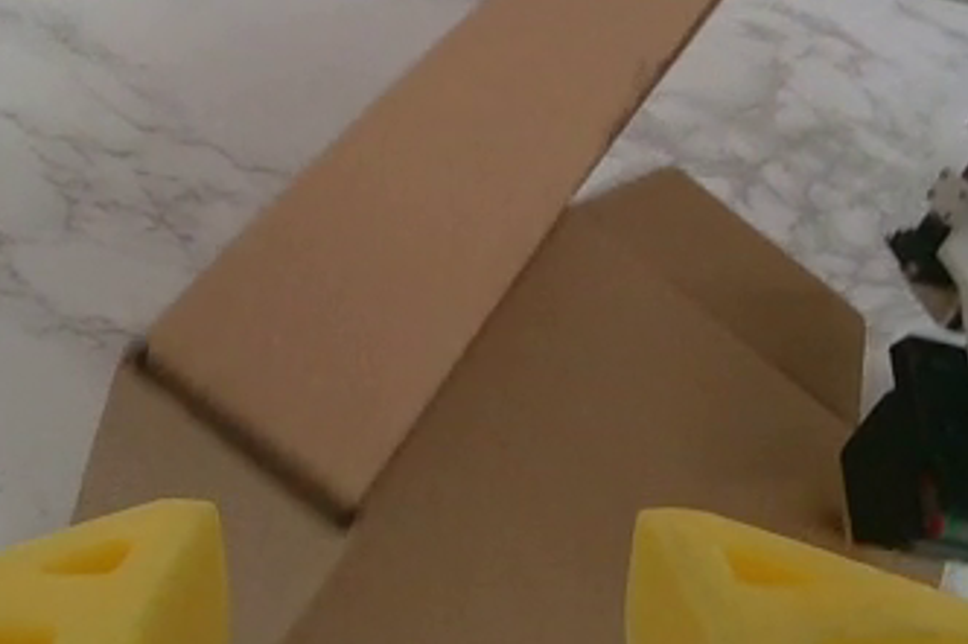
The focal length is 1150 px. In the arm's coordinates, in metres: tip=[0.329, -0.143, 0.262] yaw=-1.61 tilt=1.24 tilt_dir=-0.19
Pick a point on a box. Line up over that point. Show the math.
Box: pixel (596, 327)
Spot straight below the gripper: below the picture
Error right in the picture ≈ 0.163 m
Error up in the picture ≈ 0.204 m
Picture right, in the arm's axes = (cos(yaw), sin(yaw)) = (cos(-1.61), sin(-1.61)) = (-0.039, -0.999)
Picture up, in the arm's axes = (-sin(yaw), cos(yaw)) = (0.999, -0.039)
Move = error right × picture right + error up × picture up = 0.163 × (-0.039, -0.999) + 0.204 × (0.999, -0.039) = (0.197, -0.171) m
Target = tip + move = (0.329, -0.143) + (0.197, -0.171) = (0.526, -0.314) m
Distance to move = √(0.197² + (-0.171)²) = 0.261 m
Already lined up (within 0.02 m)? 0.261 ≥ 0.02, so no
